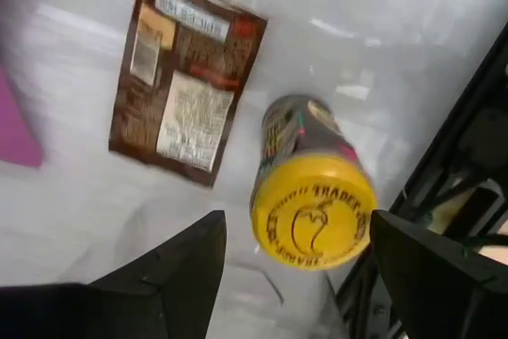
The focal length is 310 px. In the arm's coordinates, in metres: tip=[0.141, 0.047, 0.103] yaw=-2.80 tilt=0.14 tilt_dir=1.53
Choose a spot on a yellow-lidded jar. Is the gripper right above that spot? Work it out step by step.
Yellow-lidded jar: pixel (313, 218)
Going straight down, the gripper lands at: (302, 222)
Offset right in the picture ≈ 0.004 m
Offset up in the picture ≈ 0.001 m
Picture right, in the arm's axes = (cos(yaw), sin(yaw)) = (cos(-2.80), sin(-2.80)) = (-0.942, -0.335)
Picture up, in the arm's axes = (-sin(yaw), cos(yaw)) = (0.335, -0.942)
Move = offset right × picture right + offset up × picture up = 0.004 × (-0.942, -0.335) + 0.001 × (0.335, -0.942) = (-0.003, -0.002) m
Target = tip + move = (0.141, 0.047) + (-0.003, -0.002) = (0.138, 0.045) m
Length of the move = √((-0.003)² + (-0.002)²) = 0.004 m
Lined up (within 0.02 m)? 0.004 < 0.02, so yes
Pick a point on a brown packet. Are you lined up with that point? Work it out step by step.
Brown packet: pixel (187, 94)
Going straight down, the gripper lands at: (302, 222)
Offset right in the picture ≈ -0.070 m
Offset up in the picture ≈ 0.019 m
Picture right, in the arm's axes = (cos(yaw), sin(yaw)) = (cos(-2.80), sin(-2.80)) = (-0.942, -0.335)
Picture up, in the arm's axes = (-sin(yaw), cos(yaw)) = (0.335, -0.942)
Move = offset right × picture right + offset up × picture up = -0.070 × (-0.942, -0.335) + 0.019 × (0.335, -0.942) = (0.072, 0.006) m
Target = tip + move = (0.141, 0.047) + (0.072, 0.006) = (0.213, 0.053) m
Length of the move = √(0.072² + 0.006²) = 0.072 m
Lined up (within 0.02 m)? 0.072 ≥ 0.02, so no
